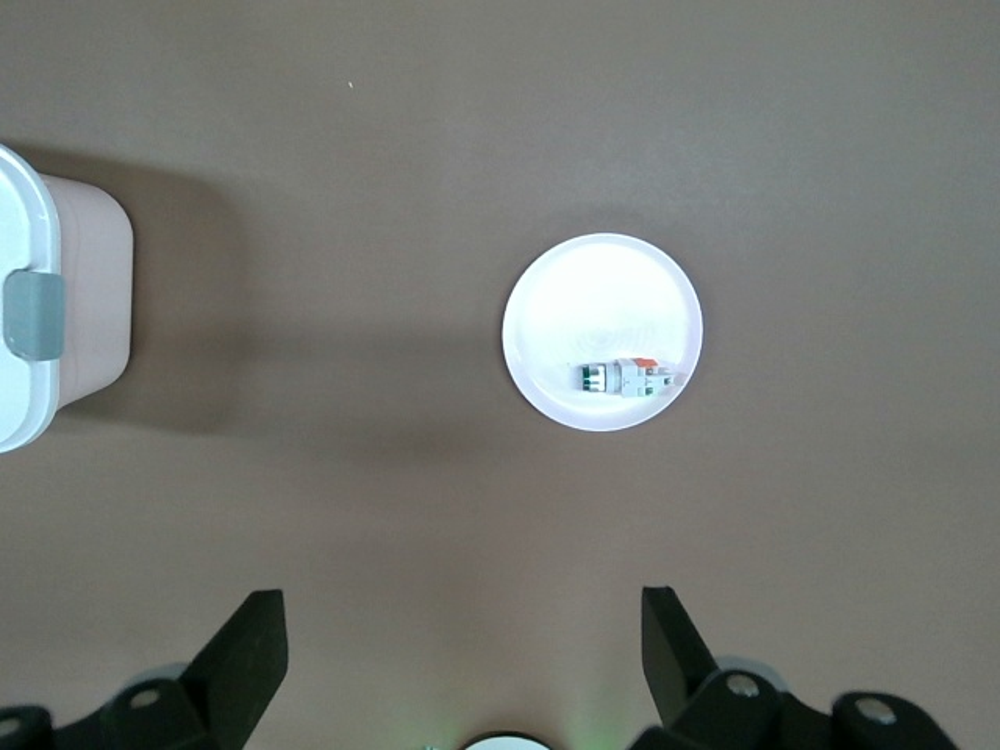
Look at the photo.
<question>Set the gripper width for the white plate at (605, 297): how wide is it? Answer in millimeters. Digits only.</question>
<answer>184</answer>
